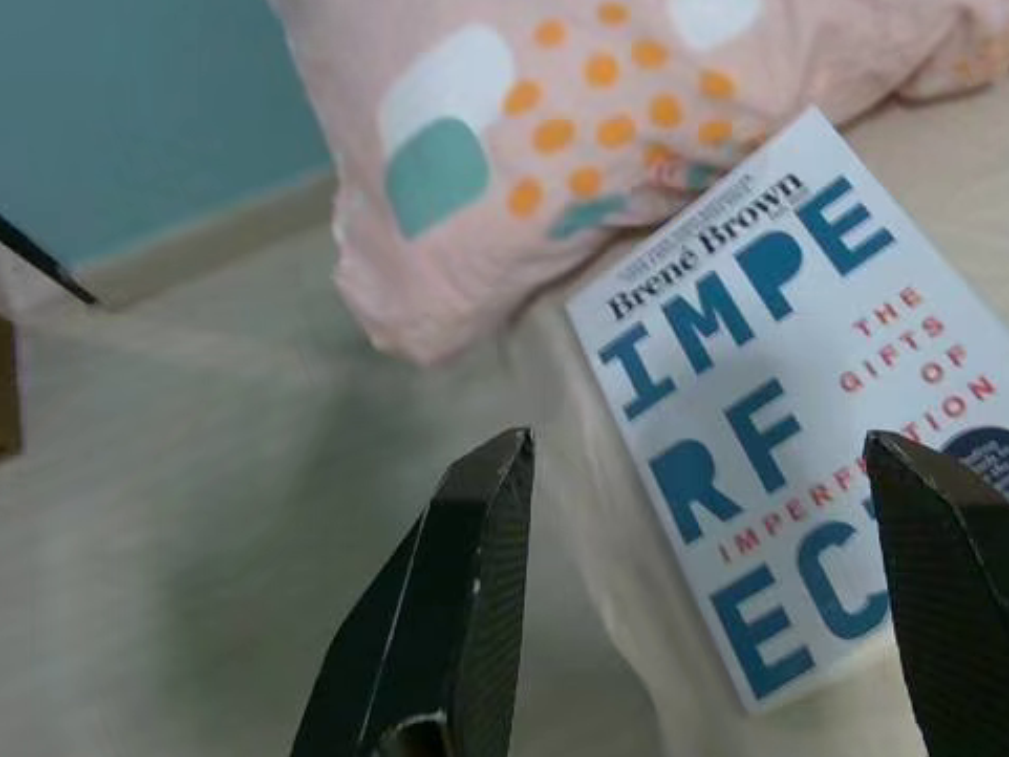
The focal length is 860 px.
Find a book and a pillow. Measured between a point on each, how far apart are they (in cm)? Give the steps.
Book: pixel (787, 321), depth ≈ 34.1 cm
Pillow: pixel (544, 40), depth ≈ 35.1 cm
Difference in the image plane ≈ 15.2 cm
Depth difference = 35.1 − 34.1 = 1.0 cm
Total distance = √(difference in the image plane² + depth difference²) = √(15.2² + 1.0²) = 15.2 cm
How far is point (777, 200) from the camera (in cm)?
36.3
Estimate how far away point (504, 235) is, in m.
0.356
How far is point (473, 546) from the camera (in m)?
0.082
